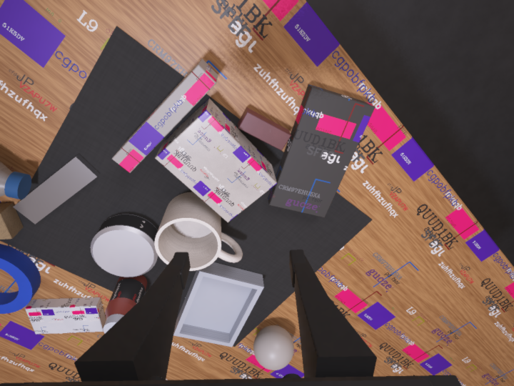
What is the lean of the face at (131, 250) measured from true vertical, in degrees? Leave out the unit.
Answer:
90
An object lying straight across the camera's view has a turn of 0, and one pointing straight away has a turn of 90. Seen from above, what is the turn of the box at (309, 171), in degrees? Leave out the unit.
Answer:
73
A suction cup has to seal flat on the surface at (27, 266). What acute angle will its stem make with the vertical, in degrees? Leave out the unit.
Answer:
90
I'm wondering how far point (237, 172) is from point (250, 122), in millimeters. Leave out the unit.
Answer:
59
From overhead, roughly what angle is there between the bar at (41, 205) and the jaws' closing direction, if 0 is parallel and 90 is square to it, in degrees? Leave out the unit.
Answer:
34
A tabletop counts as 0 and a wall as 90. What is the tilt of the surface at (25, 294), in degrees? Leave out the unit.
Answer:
0
